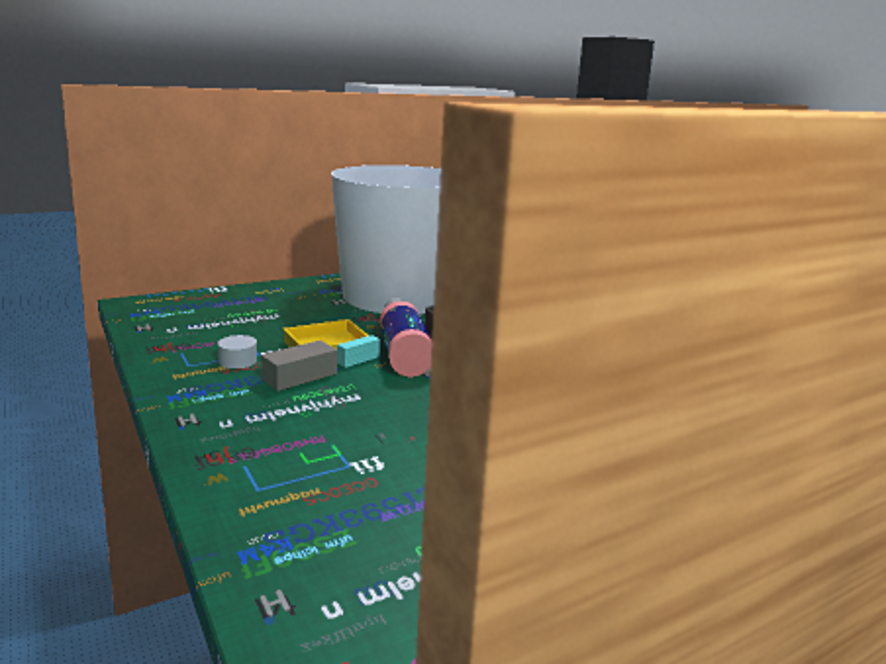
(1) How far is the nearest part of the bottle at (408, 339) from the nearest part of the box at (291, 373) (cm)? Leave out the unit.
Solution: 6.0
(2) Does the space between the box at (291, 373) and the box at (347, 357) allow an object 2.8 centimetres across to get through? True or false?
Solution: False
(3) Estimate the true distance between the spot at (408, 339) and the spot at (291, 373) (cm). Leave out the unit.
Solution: 13.8
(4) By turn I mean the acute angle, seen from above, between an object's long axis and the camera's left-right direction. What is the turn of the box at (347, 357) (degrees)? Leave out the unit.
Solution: 44
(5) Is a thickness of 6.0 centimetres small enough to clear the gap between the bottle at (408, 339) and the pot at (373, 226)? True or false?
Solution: False
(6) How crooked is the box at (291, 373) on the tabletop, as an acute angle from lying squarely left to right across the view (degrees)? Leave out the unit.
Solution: 42
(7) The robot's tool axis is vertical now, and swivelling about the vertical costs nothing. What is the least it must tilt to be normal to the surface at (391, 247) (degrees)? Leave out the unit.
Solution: 84
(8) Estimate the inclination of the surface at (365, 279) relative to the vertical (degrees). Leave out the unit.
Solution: 7
